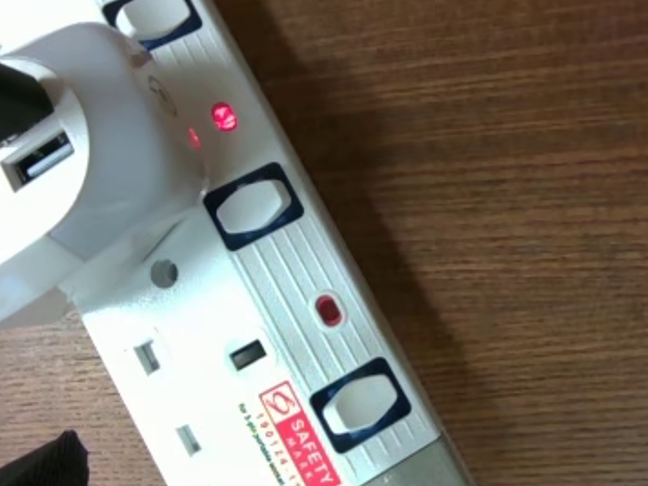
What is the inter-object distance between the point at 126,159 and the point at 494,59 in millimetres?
96

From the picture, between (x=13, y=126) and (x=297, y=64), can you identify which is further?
(x=297, y=64)

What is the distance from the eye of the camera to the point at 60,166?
0.376ft

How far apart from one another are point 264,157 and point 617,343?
0.331ft

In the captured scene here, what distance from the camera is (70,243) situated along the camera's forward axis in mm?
118

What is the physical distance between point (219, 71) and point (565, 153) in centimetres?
9.0

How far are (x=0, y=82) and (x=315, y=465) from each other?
0.100 meters

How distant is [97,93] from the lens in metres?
0.115

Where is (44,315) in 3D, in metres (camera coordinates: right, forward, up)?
(-0.063, 0.138, -0.016)

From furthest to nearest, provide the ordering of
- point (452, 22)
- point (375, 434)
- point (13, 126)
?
point (452, 22) → point (375, 434) → point (13, 126)

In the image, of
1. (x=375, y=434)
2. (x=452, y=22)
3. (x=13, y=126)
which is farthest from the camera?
(x=452, y=22)

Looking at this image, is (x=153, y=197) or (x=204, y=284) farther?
(x=204, y=284)

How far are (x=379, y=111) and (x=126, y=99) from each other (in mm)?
69

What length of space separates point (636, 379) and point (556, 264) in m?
0.036

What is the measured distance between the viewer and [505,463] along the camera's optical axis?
15.2cm

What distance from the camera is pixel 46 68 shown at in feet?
0.381

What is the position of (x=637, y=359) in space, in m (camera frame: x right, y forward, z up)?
(0.080, 0.144, -0.030)

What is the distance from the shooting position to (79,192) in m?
0.114

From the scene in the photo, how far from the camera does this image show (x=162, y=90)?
127 mm

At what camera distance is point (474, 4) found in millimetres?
154

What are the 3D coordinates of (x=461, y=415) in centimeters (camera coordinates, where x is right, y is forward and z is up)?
(3.7, 15.4, -4.6)

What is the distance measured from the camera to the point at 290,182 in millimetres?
146
